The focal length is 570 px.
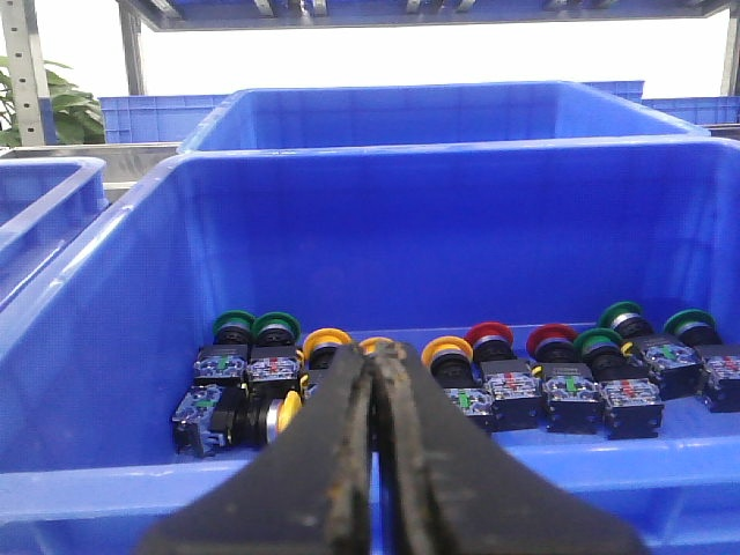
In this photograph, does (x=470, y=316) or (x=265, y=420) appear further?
(x=470, y=316)

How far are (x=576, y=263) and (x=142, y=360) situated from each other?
0.334 meters

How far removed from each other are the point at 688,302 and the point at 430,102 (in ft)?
1.298

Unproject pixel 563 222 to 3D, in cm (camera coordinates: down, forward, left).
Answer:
(-2.3, 44.9, -15.2)

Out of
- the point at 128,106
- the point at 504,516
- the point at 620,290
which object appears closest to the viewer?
the point at 504,516

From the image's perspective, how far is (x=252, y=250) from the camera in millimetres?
446

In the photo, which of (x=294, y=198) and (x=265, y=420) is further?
(x=294, y=198)

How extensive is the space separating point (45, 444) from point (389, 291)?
0.289m

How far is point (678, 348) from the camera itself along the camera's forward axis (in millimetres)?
409

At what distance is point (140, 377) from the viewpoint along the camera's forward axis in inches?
12.39

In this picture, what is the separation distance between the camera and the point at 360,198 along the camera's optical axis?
43.2 cm

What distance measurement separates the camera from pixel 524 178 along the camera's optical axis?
43.2 centimetres

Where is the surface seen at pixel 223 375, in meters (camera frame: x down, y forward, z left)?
(0.085, 0.392, 0.102)

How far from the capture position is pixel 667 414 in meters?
0.390

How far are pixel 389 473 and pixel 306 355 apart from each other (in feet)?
1.126

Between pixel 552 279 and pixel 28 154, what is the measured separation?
98.4 cm

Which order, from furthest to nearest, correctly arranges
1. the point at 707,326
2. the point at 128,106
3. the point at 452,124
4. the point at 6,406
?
the point at 128,106, the point at 452,124, the point at 707,326, the point at 6,406

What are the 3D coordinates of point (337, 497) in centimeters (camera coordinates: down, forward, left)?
(2.8, 6.5, 0.4)

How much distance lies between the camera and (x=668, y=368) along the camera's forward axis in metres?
0.392

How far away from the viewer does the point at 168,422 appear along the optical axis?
1.158 ft

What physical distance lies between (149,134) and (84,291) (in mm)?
1270

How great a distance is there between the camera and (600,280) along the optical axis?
474mm

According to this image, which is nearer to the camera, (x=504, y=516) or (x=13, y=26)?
(x=504, y=516)
